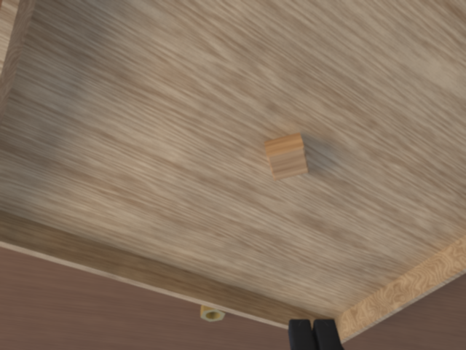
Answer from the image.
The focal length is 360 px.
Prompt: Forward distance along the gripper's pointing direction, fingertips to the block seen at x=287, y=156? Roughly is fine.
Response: 9 cm.

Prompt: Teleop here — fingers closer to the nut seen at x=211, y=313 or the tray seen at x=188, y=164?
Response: The tray.

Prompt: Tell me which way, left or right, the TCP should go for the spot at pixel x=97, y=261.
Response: Left.

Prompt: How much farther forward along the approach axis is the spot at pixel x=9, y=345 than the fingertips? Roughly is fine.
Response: 15 cm.

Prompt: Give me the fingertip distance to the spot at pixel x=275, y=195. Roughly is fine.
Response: 11 cm.

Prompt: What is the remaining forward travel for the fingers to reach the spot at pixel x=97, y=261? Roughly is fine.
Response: 10 cm.

